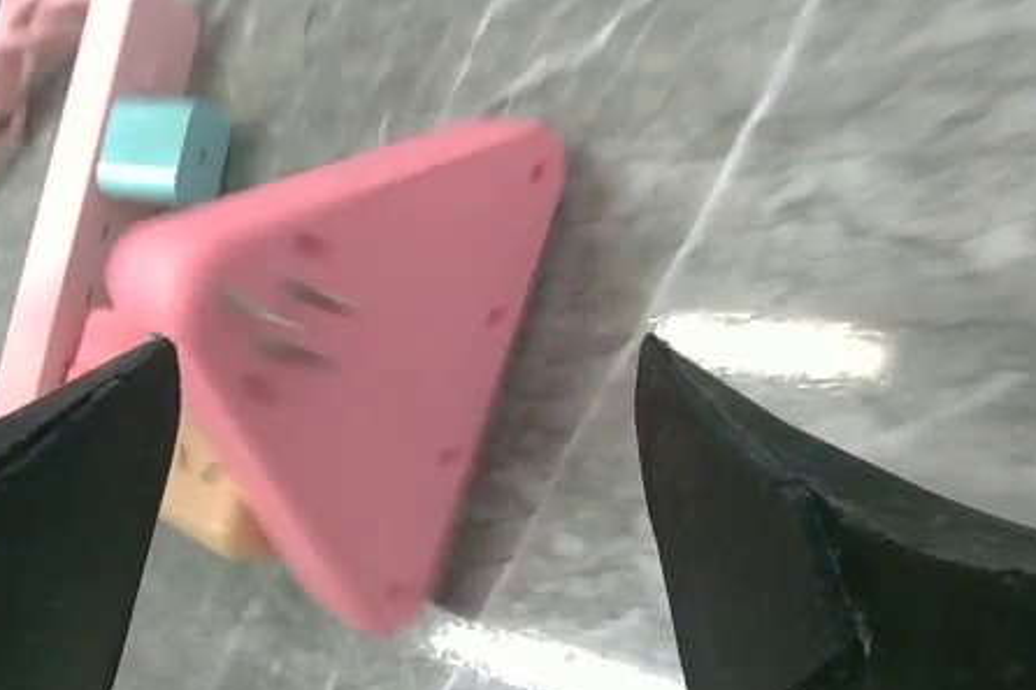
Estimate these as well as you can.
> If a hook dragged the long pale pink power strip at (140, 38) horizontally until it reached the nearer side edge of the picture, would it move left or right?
Left
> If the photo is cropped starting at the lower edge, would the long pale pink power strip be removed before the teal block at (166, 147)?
No
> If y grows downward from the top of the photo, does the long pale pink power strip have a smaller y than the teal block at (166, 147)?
Yes
